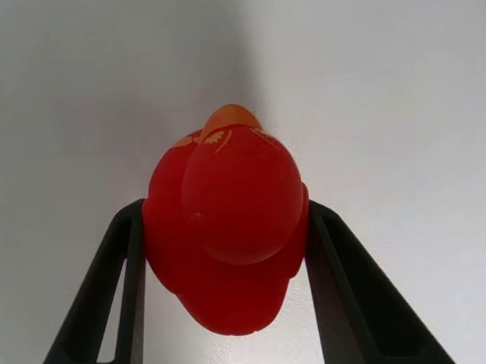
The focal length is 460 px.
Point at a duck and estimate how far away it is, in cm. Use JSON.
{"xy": [230, 218], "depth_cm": 11.0}
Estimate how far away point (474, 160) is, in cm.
16.5
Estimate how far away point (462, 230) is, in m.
0.169
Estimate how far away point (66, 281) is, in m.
0.151
